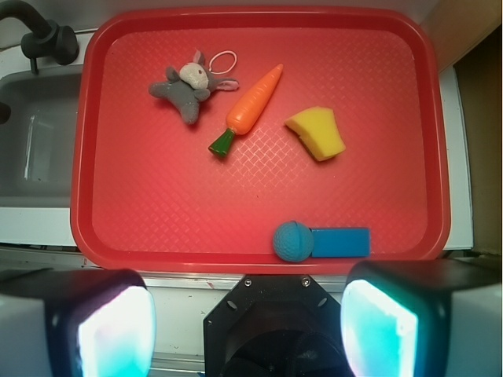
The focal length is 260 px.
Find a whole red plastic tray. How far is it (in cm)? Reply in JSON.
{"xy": [95, 196], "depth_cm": 26.2}
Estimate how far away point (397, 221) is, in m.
0.26
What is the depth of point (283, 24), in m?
0.28
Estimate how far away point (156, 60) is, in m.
0.28
